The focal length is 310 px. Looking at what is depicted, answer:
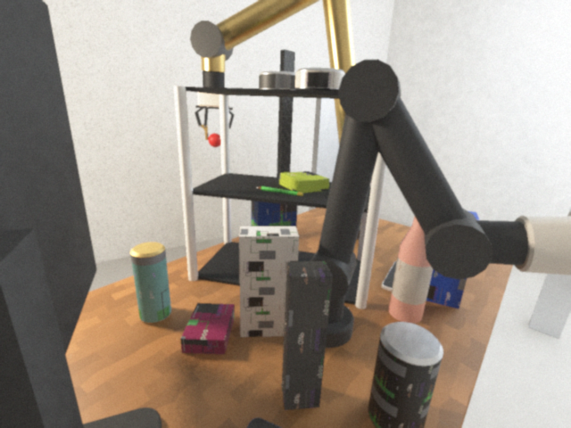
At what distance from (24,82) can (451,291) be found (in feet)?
2.288

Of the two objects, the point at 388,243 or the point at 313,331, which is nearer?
the point at 313,331

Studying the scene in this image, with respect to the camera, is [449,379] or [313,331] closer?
[313,331]

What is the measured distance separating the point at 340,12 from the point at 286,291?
71.2 centimetres

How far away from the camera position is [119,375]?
1.404 ft

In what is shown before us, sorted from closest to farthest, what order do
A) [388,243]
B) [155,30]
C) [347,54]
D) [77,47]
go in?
[347,54], [388,243], [77,47], [155,30]

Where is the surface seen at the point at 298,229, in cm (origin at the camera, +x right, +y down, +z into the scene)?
(4.1, 4.9, 96.5)

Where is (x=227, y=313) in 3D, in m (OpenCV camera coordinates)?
(-0.099, 0.168, 0.521)

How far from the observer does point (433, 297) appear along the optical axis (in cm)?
61.7

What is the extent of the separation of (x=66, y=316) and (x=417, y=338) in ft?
1.250

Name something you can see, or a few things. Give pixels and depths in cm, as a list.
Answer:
- box (305,333): 35.1 cm
- can (277,80): 57.6 cm

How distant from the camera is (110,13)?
198.8 centimetres

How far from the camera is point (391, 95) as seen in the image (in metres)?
0.355

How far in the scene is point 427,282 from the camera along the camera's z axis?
535 millimetres

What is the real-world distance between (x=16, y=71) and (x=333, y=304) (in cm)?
46.0

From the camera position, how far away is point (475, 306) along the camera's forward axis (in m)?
0.615

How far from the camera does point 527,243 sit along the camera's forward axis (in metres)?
0.348

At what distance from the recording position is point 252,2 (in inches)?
96.25
